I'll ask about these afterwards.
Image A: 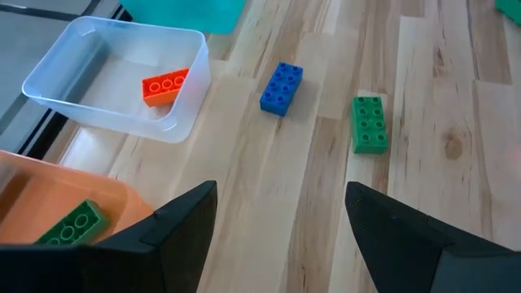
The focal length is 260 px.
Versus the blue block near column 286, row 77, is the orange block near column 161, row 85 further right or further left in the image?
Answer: Left
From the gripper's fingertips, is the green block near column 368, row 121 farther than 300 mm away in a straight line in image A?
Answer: No
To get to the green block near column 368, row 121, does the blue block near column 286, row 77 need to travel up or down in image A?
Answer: Down
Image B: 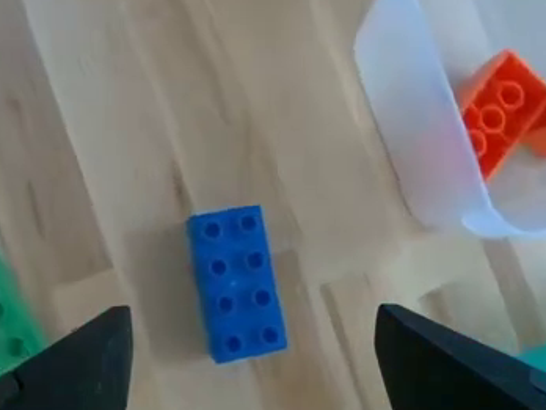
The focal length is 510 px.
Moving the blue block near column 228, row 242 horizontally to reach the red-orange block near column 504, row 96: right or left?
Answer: Right
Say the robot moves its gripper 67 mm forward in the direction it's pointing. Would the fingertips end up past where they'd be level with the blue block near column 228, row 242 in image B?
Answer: No
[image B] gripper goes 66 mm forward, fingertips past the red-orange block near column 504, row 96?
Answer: No
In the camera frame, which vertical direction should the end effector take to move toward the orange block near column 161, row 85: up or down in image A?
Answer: Up
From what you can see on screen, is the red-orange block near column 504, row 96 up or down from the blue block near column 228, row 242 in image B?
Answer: Up
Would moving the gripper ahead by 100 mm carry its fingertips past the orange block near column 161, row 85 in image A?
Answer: No
